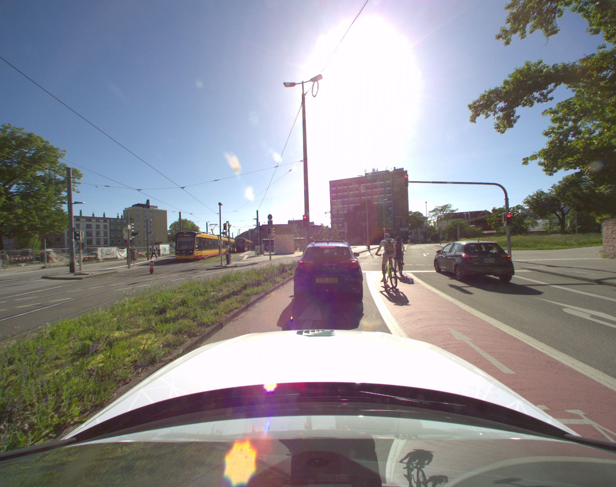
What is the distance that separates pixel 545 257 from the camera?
51.6 ft

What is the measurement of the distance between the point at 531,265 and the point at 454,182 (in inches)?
254

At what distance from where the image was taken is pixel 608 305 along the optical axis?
17.2 ft

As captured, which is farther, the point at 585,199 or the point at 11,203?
the point at 11,203

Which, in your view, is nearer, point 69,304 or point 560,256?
point 69,304

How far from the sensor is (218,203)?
55.6ft

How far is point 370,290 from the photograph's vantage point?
7.09 meters

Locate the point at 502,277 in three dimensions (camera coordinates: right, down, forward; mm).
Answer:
(6982, 1283, 8479)

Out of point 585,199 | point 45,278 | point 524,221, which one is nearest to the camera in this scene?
point 585,199

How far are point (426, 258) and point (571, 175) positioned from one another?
29.4 feet

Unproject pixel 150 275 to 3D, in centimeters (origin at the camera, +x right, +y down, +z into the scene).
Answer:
(-958, 193, 1367)

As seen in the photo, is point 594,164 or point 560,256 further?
point 560,256

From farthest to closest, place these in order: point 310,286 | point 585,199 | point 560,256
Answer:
point 560,256 → point 585,199 → point 310,286

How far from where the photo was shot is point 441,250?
10.8 metres

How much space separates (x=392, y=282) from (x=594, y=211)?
49.4 ft

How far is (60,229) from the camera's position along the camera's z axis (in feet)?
120

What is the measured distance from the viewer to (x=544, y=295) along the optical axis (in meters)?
6.18

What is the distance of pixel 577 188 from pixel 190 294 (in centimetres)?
1999

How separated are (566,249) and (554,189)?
29.5 metres

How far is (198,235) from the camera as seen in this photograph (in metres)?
26.5

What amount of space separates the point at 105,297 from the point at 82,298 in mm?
785

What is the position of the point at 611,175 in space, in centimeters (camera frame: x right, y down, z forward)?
(1498, -332, 1155)

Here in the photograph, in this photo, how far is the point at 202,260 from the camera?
1023 inches
